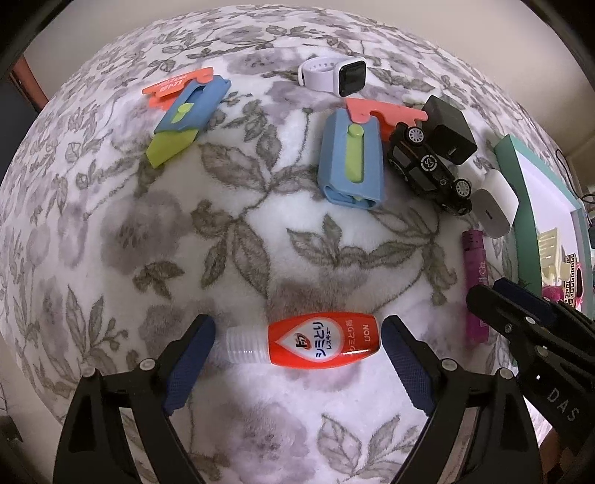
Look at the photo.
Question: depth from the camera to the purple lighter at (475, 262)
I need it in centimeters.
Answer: 12.1

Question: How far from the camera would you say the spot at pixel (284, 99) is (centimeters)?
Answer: 15.1

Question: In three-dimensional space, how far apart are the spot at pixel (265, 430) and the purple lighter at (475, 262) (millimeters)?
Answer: 170

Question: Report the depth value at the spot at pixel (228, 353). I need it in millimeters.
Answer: 106

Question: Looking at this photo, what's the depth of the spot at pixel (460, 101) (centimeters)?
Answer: 17.6

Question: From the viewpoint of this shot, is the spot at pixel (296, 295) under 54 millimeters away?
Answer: Nope.

